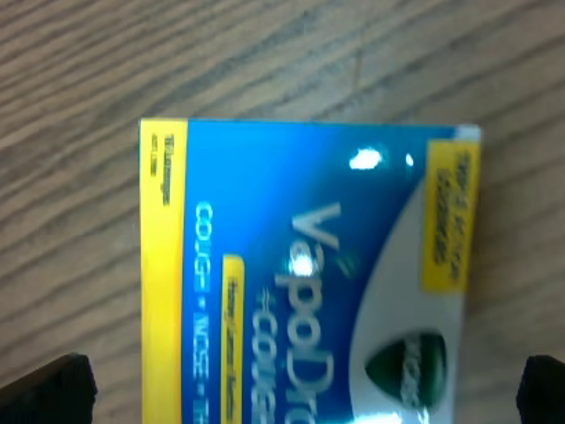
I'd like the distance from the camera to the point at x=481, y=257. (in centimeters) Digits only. 12.8
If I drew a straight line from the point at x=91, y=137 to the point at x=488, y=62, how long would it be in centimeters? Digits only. 12.1
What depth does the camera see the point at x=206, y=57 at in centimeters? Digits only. 13.6
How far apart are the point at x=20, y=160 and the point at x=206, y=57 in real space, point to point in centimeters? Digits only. 7.1
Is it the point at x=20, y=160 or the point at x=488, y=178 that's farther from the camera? point at x=20, y=160
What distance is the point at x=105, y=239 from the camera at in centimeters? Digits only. 14.7
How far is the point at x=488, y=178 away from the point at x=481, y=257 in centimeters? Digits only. 2.3
